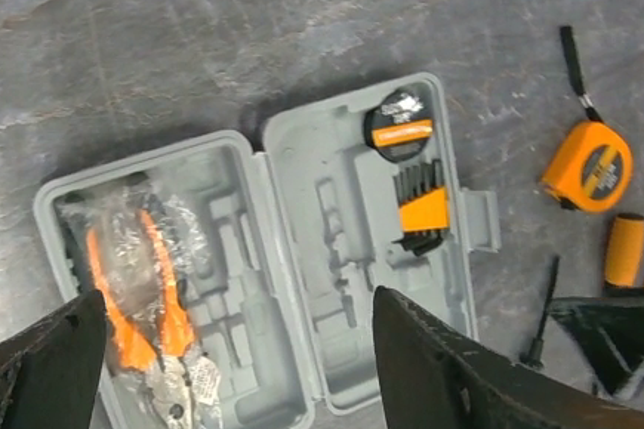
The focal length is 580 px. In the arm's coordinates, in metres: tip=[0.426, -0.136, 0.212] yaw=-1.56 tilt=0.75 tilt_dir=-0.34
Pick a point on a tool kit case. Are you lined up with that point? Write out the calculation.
Tool kit case: pixel (298, 218)
Spot straight below the gripper: (142, 213)
Offset right in the image ≈ 0.098 m
Offset up in the image ≈ -0.010 m
Image right, in the arm's axes = (cos(yaw), sin(yaw)) = (cos(-1.56), sin(-1.56)) = (0.011, -1.000)
Image up, in the arm's axes = (-sin(yaw), cos(yaw)) = (1.000, 0.011)
Move = offset right · image right + offset up · image up = 0.098 · (0.011, -1.000) + (-0.010) · (1.000, 0.011) = (-0.009, -0.098) m
Goal = tip + move = (0.426, -0.136) + (-0.009, -0.098) = (0.417, -0.234) m
Distance to move = √((-0.009)² + (-0.098)²) = 0.098 m
Lined up (within 0.02 m)? 0.098 ≥ 0.02, so no
